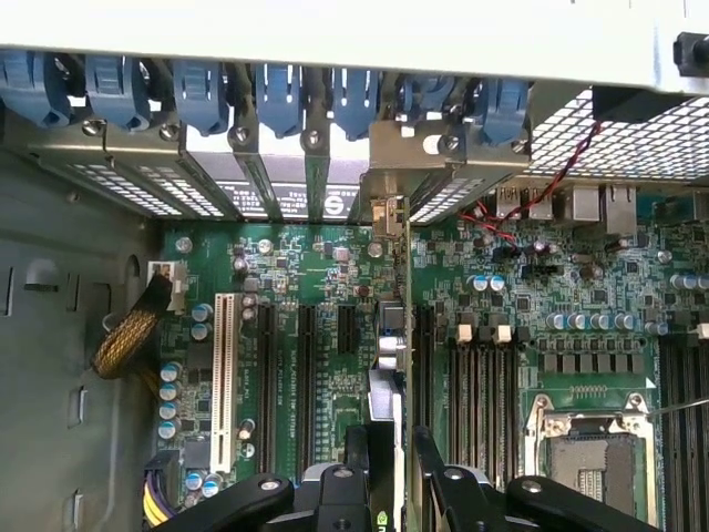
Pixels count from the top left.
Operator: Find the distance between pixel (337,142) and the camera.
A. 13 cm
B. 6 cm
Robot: A.
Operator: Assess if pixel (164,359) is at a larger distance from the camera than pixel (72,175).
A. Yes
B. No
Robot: A.
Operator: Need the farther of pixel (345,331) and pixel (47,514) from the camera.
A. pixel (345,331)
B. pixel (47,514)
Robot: A.
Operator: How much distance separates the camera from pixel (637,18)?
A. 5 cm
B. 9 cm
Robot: B.
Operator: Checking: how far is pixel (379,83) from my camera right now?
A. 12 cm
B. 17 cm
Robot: A.
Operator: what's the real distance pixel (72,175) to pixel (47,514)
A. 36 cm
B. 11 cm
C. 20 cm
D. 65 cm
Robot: B.
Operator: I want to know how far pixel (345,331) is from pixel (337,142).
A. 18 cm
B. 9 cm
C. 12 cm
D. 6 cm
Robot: C.
